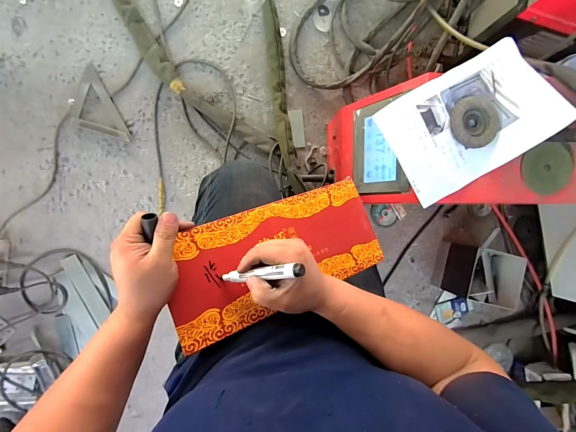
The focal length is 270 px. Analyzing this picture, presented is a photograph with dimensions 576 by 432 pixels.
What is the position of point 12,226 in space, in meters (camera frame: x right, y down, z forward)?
(-0.771, 0.029, 0.749)

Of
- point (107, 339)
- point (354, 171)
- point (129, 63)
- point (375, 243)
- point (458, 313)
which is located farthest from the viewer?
point (458, 313)

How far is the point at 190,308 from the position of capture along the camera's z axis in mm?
341

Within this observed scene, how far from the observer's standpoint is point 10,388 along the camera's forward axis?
0.720 m

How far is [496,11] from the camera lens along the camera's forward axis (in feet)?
2.094

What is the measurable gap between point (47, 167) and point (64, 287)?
34.9cm

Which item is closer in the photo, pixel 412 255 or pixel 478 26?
pixel 478 26

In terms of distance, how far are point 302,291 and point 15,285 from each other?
0.898 meters

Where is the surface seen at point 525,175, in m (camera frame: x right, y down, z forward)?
(0.521, -0.087, 0.584)

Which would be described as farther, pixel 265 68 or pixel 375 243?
pixel 265 68

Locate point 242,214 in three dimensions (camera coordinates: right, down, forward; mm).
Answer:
(-66, -2, 387)

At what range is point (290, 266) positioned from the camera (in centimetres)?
29.6

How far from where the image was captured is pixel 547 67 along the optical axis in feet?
1.713

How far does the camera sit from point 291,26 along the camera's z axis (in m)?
0.833

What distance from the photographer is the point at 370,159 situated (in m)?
0.621

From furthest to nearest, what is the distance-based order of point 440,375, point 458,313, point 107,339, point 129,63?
point 458,313
point 129,63
point 440,375
point 107,339

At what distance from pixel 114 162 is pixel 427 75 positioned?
0.837 metres

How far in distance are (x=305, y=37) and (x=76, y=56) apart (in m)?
0.691

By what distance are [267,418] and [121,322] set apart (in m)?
0.188

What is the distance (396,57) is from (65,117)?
3.307 feet

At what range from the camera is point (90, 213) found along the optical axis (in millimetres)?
777

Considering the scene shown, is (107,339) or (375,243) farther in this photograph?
(375,243)

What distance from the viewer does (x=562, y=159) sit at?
1.746 ft
